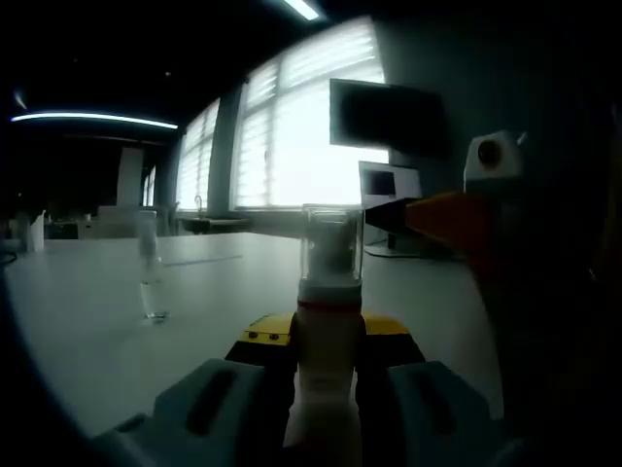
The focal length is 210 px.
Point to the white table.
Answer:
[87, 331]

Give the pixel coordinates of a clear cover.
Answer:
(331,243)

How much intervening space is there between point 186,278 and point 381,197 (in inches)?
33.19

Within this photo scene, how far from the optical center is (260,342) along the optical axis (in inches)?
3.10

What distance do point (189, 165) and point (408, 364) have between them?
4.11 m

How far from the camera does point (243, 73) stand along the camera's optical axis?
2.29m

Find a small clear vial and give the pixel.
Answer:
(152, 284)

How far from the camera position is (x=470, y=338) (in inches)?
5.57

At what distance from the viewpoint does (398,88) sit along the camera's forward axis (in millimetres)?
831

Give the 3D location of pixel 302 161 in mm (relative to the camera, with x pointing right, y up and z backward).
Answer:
(-123, 527, -1644)

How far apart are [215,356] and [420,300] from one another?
0.879 ft

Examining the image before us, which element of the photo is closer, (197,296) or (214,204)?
(197,296)

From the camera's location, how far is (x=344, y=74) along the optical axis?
138.9cm

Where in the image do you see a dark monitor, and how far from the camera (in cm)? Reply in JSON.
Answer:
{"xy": [389, 118], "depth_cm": 84.9}

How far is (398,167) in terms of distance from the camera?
965 millimetres

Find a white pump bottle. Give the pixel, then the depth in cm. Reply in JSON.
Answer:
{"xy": [328, 361], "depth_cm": 8.7}

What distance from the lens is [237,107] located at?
7.367ft

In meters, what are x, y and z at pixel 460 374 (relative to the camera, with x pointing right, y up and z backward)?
(0.110, -0.115, -0.098)

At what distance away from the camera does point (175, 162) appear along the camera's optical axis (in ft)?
11.34

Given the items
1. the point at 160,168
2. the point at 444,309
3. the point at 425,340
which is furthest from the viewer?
the point at 160,168

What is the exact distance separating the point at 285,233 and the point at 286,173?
1.717 feet

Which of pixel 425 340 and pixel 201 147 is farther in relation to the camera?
pixel 201 147
